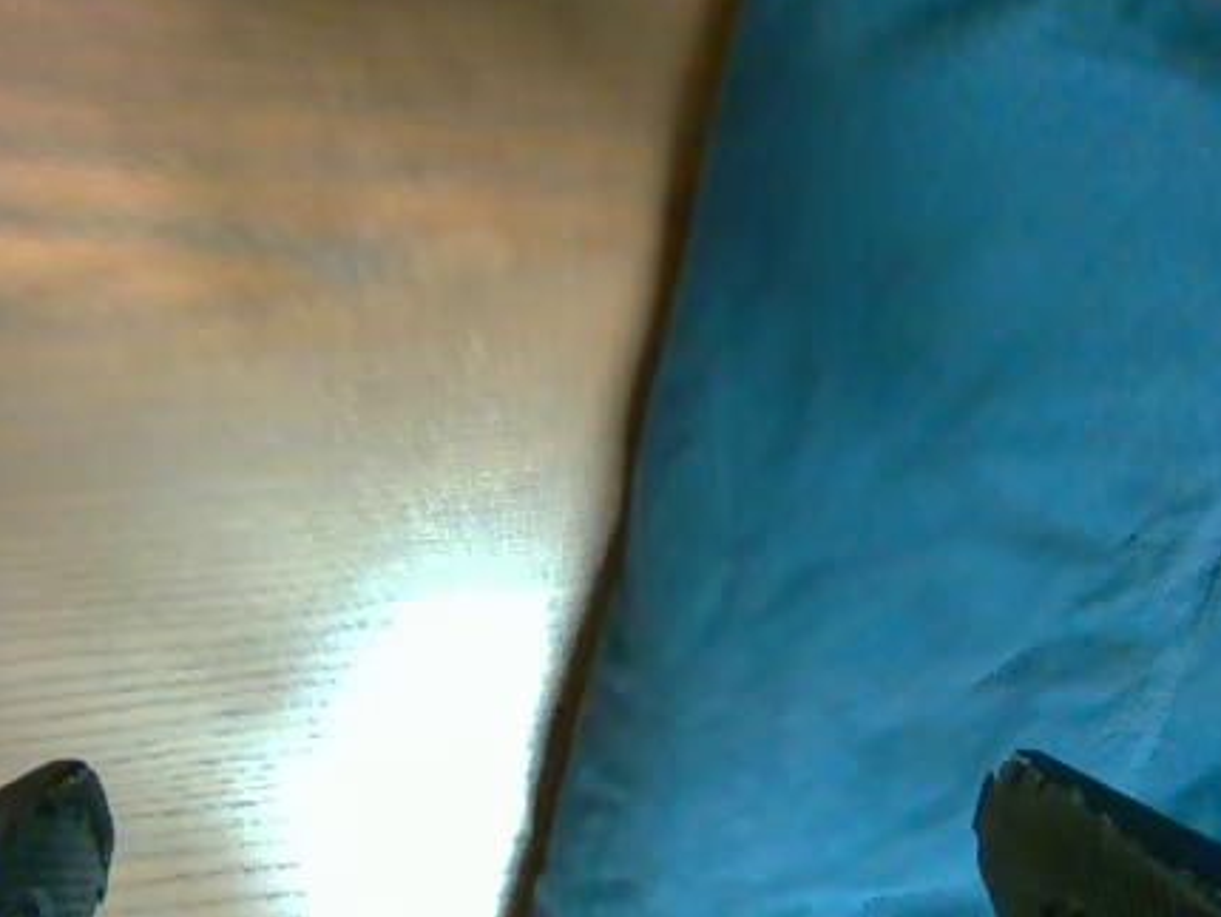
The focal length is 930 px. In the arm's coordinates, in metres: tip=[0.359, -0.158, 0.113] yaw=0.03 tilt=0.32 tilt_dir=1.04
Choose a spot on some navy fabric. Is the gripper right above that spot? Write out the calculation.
Navy fabric: at (1040, 515)
Going straight down, the gripper lands at: (448, 527)
Error right in the image: about 0.146 m
Error up in the image: about 0.001 m
Image right, in the arm's axes = (cos(yaw), sin(yaw)) = (cos(0.03), sin(0.03)) = (1.000, 0.030)
Image up, in the arm's axes = (-sin(yaw), cos(yaw)) = (-0.030, 1.000)
Move = error right * image right + error up * image up = 0.146 * (1.000, 0.030) + 0.001 * (-0.030, 1.000) = (0.146, 0.005) m
Goal = tip + move = (0.359, -0.158) + (0.146, 0.005) = (0.505, -0.153) m
Distance to move = sqrt(0.146^2 + 0.005^2) = 0.146 m
Lined up (within 0.02 m)? 0.146 >= 0.02, so no
